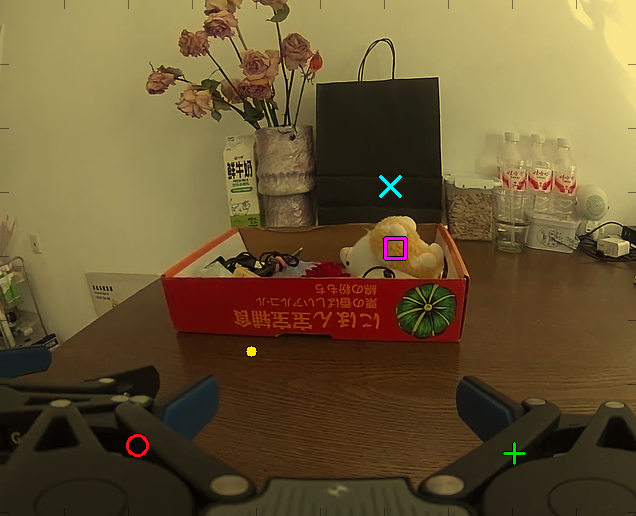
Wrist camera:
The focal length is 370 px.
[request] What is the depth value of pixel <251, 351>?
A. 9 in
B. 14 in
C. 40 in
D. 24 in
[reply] B. 14 in
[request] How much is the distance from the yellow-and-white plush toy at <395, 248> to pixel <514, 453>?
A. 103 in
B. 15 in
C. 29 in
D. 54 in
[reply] B. 15 in
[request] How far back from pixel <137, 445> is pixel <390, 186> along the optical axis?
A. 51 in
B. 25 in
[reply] B. 25 in
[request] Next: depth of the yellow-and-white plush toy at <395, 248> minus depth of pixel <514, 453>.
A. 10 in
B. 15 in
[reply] B. 15 in
